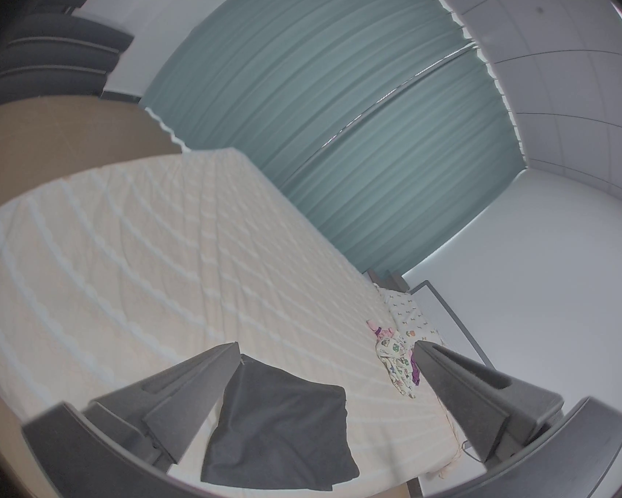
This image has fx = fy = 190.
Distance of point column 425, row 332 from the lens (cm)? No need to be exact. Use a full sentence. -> The range from the camera to point column 425, row 332 is 124 centimetres.
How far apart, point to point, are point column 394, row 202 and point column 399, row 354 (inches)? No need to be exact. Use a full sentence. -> The 3D distance between point column 394, row 202 and point column 399, row 354 comes to 55 inches.
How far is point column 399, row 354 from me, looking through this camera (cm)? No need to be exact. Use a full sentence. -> Point column 399, row 354 appears at a camera distance of 77 centimetres.
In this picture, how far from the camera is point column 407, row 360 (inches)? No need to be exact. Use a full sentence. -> In camera coordinates, point column 407, row 360 has a depth of 33 inches.
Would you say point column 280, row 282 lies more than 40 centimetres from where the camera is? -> Yes
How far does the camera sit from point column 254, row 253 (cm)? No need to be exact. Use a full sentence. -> Along the camera's viewing axis, point column 254, row 253 is 57 centimetres out.
